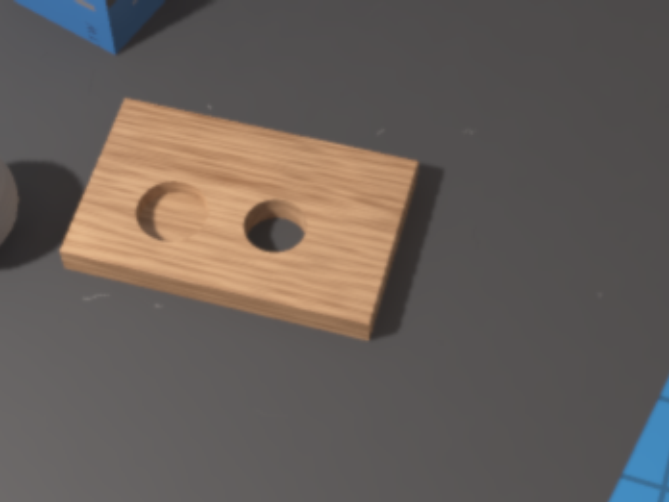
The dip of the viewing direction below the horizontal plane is 57 deg.
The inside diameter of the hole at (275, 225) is 2.1 centimeters.
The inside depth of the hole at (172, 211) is 0.7 centimeters.
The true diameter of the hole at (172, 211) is 2.4 centimeters.
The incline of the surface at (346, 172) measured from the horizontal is 0 deg.
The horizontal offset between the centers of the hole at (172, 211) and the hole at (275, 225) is 3.4 centimeters.
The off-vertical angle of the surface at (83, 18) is 0 deg.
